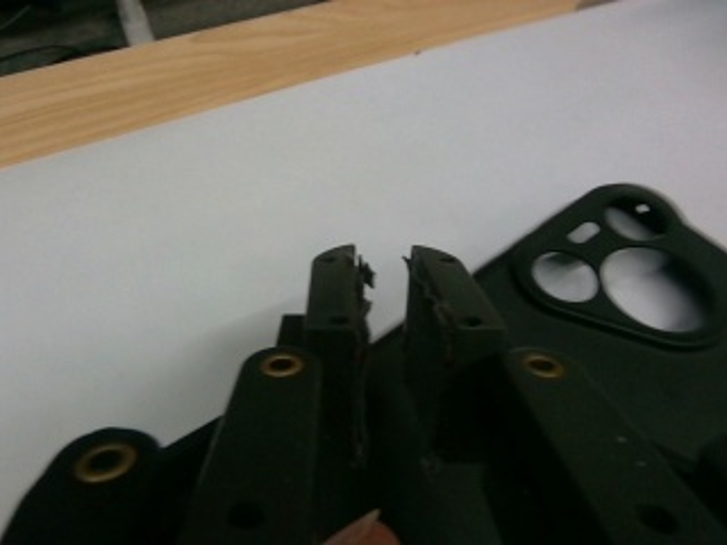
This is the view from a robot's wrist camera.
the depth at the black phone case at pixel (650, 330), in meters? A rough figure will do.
0.13 meters
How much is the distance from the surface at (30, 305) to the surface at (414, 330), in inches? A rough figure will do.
4 inches
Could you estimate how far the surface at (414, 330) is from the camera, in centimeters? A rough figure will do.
10 centimeters
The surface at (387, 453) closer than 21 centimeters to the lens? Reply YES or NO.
YES
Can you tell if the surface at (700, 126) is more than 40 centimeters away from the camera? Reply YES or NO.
NO
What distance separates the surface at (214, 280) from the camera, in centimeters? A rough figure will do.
15 centimeters
